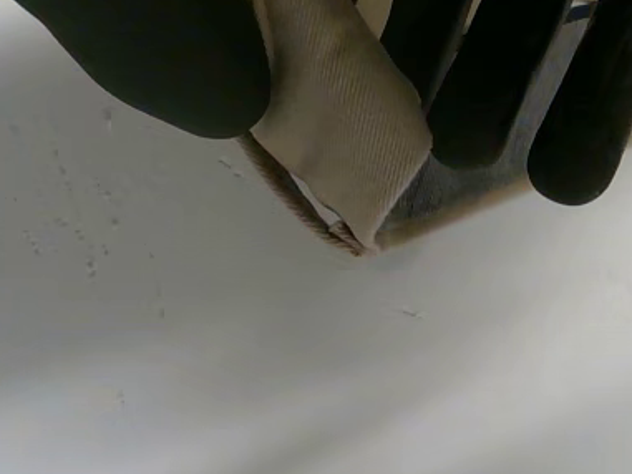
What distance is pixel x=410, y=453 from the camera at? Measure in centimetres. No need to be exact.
18

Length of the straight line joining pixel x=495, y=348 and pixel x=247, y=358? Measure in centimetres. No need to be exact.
7

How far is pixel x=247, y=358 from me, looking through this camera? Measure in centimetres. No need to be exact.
17

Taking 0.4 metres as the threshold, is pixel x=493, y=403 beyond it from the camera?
no

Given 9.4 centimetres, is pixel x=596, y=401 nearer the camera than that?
no

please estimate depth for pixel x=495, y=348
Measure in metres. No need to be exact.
0.19

